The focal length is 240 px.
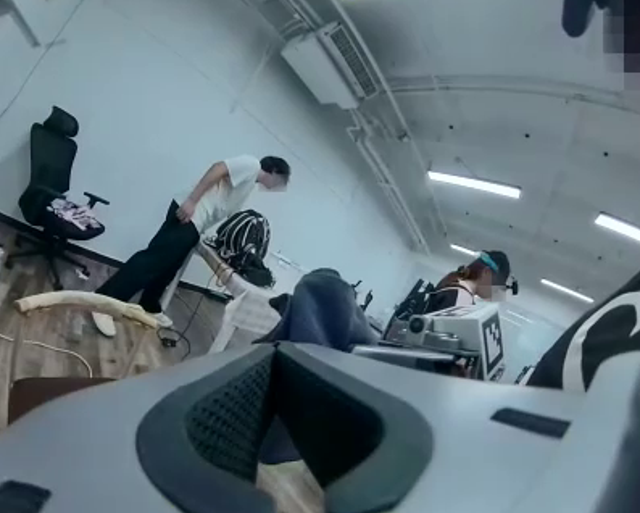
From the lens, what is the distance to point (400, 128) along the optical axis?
323.9 centimetres

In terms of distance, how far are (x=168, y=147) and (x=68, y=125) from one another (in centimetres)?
90.6

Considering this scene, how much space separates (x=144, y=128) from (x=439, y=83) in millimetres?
3090

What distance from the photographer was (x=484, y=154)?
3.142m

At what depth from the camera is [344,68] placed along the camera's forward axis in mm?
2067

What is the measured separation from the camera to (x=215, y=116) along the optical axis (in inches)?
80.96

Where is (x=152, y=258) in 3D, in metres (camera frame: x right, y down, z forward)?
(-1.050, 0.034, 1.318)

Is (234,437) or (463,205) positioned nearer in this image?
(234,437)

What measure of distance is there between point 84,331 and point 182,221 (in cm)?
92.9

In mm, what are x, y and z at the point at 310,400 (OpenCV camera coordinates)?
(-2, 55, 87)

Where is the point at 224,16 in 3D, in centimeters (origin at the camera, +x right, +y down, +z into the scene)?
(-85.3, -240.5, 164.9)

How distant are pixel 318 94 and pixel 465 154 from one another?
7.884ft

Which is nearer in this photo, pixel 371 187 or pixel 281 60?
pixel 281 60

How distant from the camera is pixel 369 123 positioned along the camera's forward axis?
2922 millimetres

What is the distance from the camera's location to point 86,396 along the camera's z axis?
0.164 ft

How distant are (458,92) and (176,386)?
325.6 centimetres

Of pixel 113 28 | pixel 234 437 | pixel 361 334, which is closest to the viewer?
pixel 234 437

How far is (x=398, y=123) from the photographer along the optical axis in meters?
3.158

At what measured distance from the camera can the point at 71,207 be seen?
1.171 meters

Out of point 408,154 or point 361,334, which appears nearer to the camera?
point 361,334

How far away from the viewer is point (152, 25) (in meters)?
1.248

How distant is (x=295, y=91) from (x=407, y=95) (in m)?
1.498

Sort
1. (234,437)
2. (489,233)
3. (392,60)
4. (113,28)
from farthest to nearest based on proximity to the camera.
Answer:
(489,233)
(392,60)
(113,28)
(234,437)
